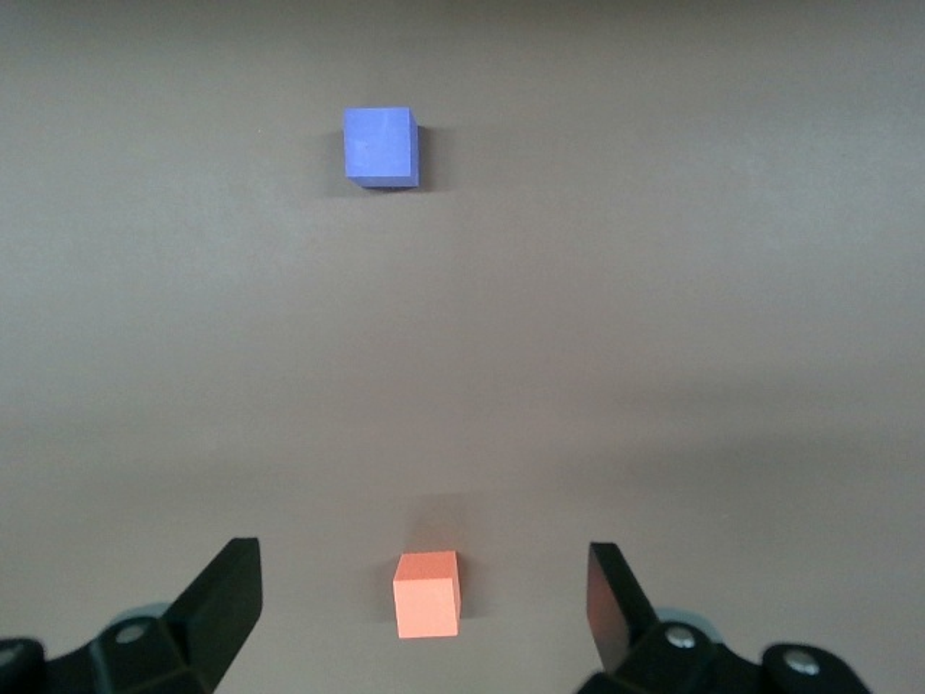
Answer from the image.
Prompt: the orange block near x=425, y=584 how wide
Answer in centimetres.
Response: Looks like 6.4 cm.

